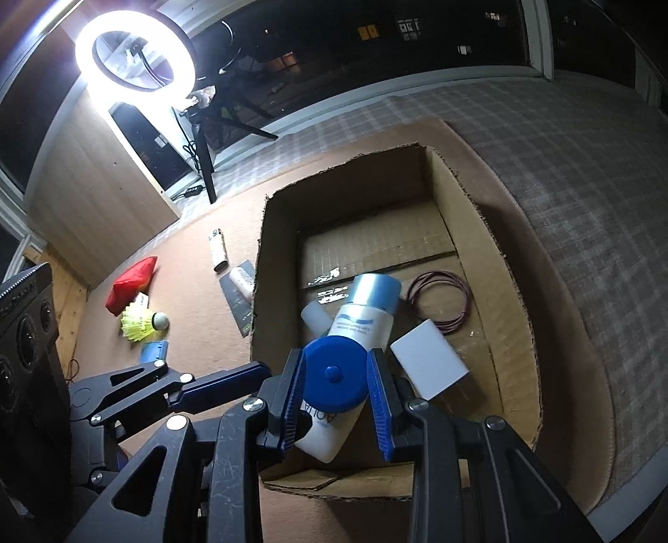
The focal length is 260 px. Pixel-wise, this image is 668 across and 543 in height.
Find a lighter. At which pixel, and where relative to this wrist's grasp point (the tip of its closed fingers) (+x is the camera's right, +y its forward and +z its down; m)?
[217,249], offset (-0.168, 0.209, -0.094)

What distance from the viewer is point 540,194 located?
20.5cm

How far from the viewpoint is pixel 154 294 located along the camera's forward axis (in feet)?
1.252

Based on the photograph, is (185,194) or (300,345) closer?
(300,345)

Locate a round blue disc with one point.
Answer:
[332, 372]

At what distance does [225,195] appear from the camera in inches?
17.08

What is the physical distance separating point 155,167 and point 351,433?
0.713 m

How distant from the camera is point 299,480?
13.5 cm

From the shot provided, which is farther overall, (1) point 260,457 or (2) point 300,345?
(2) point 300,345

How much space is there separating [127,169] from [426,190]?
563mm

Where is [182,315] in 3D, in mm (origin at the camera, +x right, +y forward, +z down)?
(-217, 320, 37)

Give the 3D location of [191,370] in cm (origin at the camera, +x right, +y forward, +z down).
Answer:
(-17.6, 27.0, 9.9)

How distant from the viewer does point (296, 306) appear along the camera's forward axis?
0.798 feet

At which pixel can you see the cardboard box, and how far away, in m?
[518, 318], 0.120 m

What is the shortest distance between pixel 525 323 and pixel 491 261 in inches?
1.98

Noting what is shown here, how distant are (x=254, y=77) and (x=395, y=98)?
29.6cm

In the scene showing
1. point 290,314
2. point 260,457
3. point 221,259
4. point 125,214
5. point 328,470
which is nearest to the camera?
point 260,457

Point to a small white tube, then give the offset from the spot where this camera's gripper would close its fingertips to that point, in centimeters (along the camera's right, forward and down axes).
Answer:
(315, 318), offset (-1.7, 9.0, -1.2)

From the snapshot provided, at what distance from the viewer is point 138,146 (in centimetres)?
41.7

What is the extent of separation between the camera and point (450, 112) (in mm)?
323

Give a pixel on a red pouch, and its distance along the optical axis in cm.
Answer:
[132,284], 34.5 cm

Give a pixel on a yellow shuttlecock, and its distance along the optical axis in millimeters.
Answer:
[142, 324], 305 millimeters

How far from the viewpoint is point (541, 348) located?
149 millimetres
